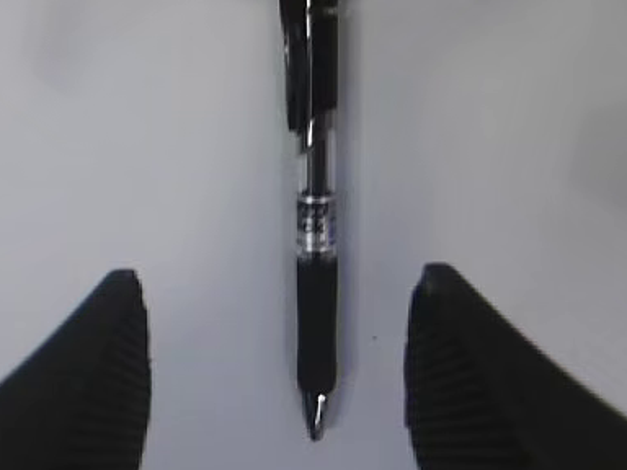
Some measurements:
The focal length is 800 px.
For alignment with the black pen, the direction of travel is right.
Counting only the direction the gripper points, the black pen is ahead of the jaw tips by 0.092m.
